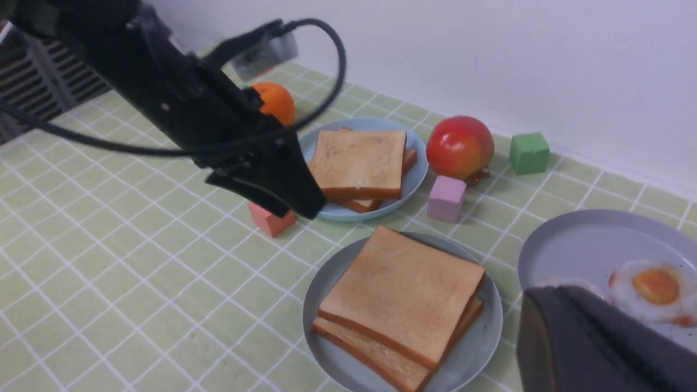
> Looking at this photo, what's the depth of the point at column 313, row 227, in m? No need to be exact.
0.57
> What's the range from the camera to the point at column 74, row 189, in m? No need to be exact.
0.66
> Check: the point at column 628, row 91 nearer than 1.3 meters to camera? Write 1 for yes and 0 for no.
1
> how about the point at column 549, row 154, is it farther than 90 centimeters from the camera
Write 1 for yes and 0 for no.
0
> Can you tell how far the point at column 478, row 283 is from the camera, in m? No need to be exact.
0.45
